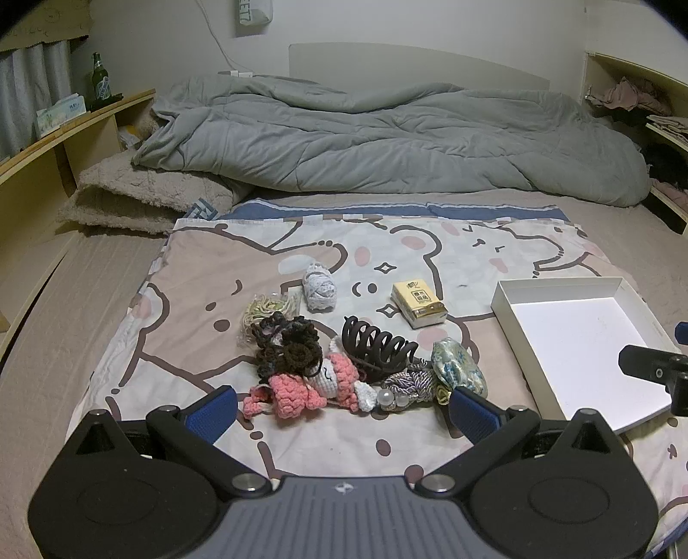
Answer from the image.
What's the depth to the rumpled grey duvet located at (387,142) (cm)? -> Looks like 78.2 cm.
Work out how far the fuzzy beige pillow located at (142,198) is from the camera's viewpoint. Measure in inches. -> It's 23.2 in away.
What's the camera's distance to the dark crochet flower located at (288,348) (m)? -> I'd estimate 0.339 m.
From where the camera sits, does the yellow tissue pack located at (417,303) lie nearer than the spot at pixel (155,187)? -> yes
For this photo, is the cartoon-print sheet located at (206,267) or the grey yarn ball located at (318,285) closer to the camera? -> The grey yarn ball is the nearer one.
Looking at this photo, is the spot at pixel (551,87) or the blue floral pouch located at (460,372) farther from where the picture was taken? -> I think the spot at pixel (551,87).
